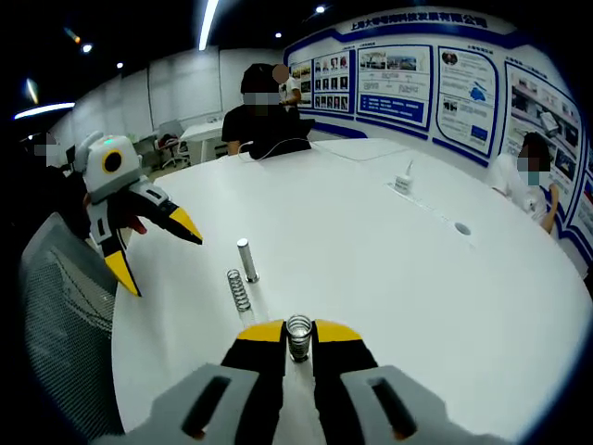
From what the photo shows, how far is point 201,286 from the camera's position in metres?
0.209

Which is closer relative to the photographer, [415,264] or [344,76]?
[415,264]

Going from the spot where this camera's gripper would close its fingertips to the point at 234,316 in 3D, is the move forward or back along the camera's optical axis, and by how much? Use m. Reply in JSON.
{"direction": "forward", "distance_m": 0.054}

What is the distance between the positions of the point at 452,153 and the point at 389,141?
1221 mm

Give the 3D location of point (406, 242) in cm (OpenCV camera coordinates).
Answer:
(16.3, 2.0, 26.8)

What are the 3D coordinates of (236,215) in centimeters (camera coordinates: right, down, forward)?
(-11.2, -2.4, 33.4)

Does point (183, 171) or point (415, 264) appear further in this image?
point (183, 171)

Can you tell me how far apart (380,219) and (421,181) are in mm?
286

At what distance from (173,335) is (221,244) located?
150 mm

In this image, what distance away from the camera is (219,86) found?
10.478ft

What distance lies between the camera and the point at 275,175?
18.84 inches

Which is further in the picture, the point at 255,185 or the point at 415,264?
the point at 255,185

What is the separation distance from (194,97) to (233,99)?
0.933 metres

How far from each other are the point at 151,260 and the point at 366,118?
287.2cm

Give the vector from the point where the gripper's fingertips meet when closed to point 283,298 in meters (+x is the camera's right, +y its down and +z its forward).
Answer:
(-0.021, 0.013, 0.074)

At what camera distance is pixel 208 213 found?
0.342 meters

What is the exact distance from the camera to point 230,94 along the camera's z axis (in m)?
3.419

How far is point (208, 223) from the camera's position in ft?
1.028

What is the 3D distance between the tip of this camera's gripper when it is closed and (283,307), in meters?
0.072

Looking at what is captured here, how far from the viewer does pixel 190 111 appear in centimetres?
319.2

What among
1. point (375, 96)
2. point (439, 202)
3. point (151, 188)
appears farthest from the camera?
point (375, 96)

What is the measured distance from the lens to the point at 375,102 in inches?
79.98

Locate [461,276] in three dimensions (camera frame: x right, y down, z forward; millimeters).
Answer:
(232, 68, 202)

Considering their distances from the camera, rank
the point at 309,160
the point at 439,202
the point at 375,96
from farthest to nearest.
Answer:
the point at 375,96 > the point at 309,160 > the point at 439,202

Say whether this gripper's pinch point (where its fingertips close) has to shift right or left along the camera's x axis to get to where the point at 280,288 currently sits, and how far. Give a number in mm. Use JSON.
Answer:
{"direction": "left", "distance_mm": 26}

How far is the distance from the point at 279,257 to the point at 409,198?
12.41 inches

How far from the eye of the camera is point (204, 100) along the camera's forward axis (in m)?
3.218
